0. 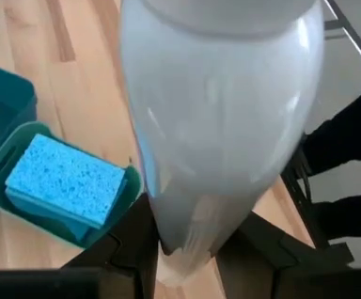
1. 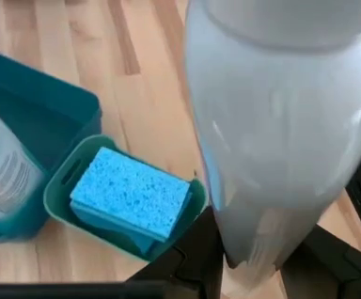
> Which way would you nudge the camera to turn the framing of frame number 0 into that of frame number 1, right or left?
left
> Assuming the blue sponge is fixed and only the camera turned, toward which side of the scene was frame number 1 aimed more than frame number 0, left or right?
left
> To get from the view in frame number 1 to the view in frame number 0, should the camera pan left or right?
right
